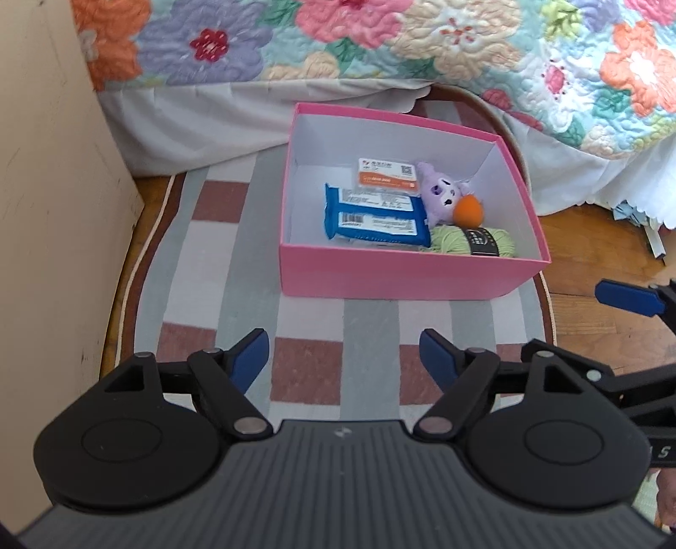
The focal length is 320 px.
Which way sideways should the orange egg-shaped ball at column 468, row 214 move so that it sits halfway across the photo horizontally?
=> Left.
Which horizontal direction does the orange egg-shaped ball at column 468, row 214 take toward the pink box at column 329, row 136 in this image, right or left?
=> Left.
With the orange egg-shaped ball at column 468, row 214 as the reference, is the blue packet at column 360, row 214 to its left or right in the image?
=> Left.
